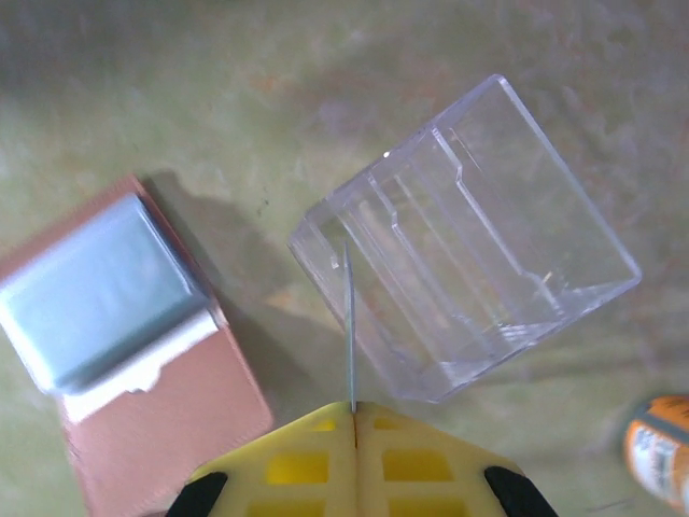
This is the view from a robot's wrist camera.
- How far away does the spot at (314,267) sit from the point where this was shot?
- 23.2 centimetres
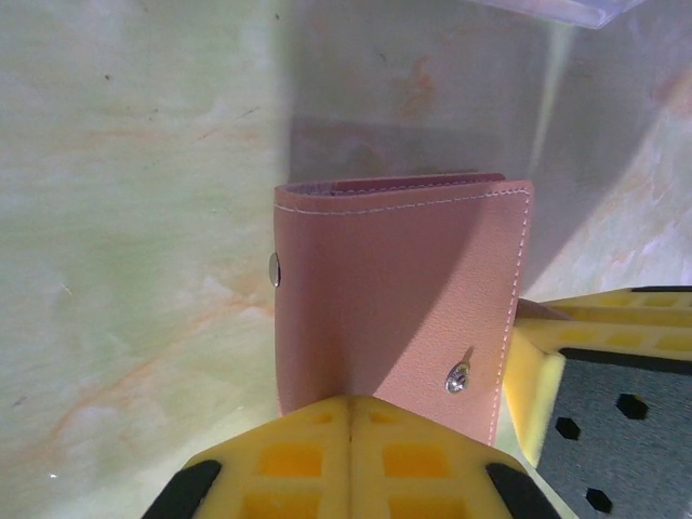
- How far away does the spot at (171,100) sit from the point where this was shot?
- 7.3 centimetres
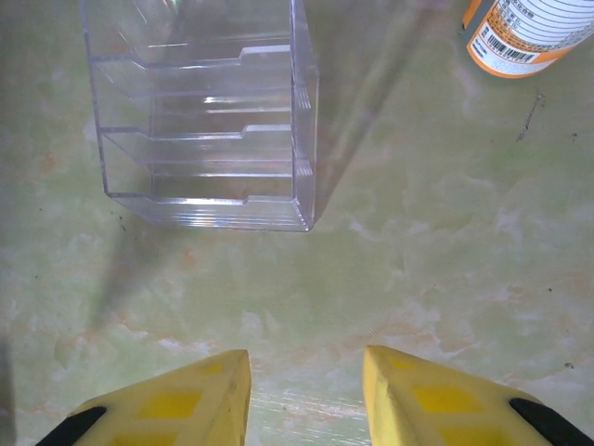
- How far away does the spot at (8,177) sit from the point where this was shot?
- 25.3 centimetres
